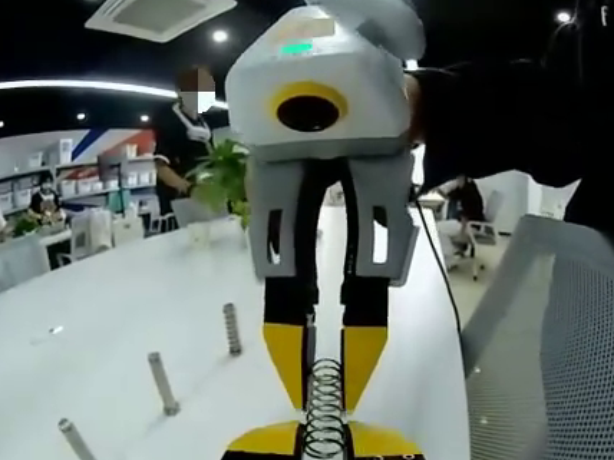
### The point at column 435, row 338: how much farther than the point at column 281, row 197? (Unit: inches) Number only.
6.5

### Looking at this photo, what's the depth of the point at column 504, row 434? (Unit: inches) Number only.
6.0

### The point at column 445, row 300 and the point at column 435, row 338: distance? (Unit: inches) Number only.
5.1

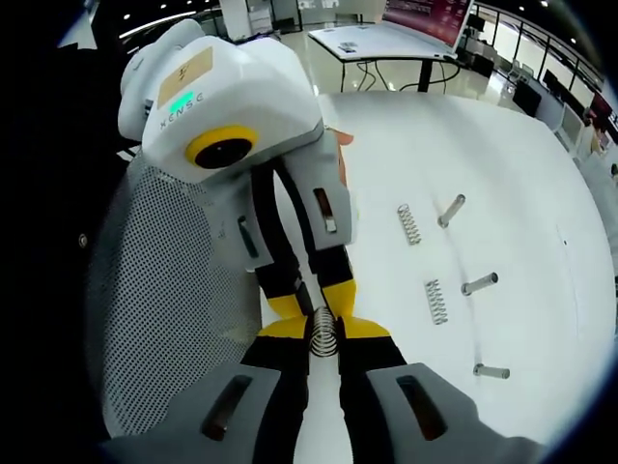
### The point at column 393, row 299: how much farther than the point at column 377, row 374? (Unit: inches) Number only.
5.9

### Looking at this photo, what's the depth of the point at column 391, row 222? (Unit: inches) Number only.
9.7

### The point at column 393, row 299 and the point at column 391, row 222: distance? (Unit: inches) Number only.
3.7

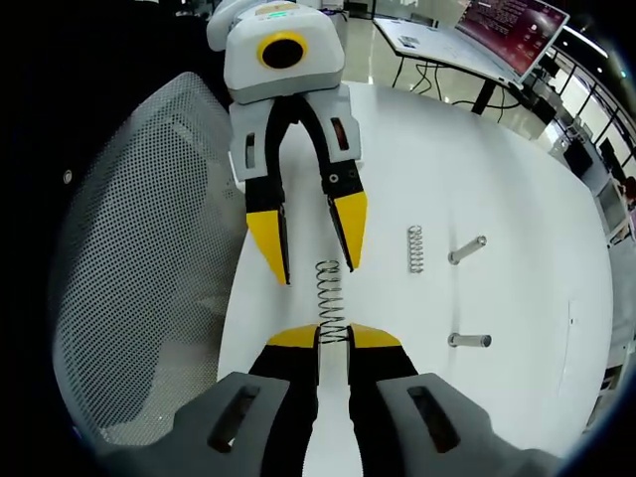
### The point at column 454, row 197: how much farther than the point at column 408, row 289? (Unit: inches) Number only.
1.9

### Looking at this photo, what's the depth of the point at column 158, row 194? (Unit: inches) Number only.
6.1

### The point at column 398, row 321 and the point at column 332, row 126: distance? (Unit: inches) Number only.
7.2

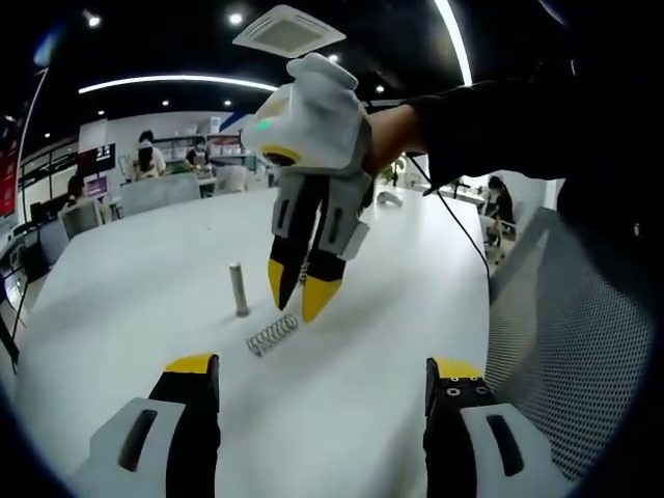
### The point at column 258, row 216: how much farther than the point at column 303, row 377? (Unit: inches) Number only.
18.6

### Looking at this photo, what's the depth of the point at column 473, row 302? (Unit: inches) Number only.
9.9

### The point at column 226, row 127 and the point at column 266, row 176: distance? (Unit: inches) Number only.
83.8

